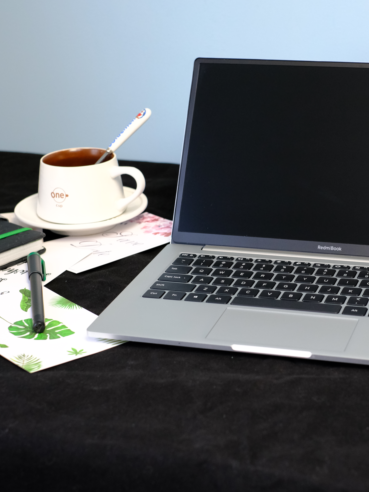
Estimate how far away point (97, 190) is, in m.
1.079
